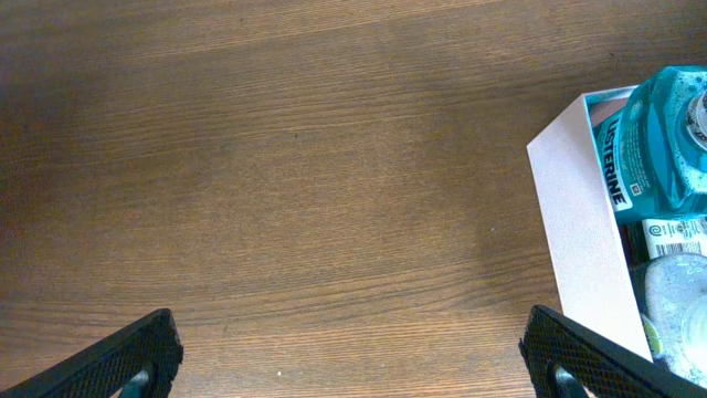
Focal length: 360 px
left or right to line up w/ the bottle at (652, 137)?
Right
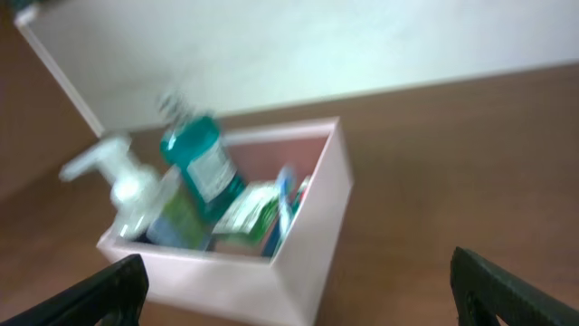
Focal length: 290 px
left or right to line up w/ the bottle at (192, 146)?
Left
